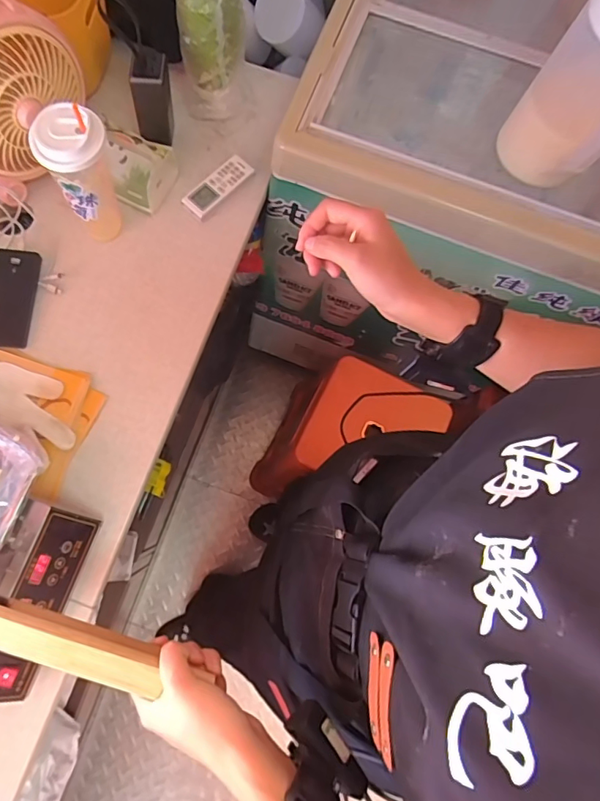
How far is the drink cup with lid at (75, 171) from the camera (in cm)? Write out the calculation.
Edges: (37, 114), (121, 230)
Actual size ~ 19.5 cm
Size in the image = sqrt((121 - 37)**2 + (230 - 114)**2) = 143 px
Focal length ~ 480 px
Distance = focal length * actual size / size in the image = 480 * 19.5 / 143 = 65.5 cm
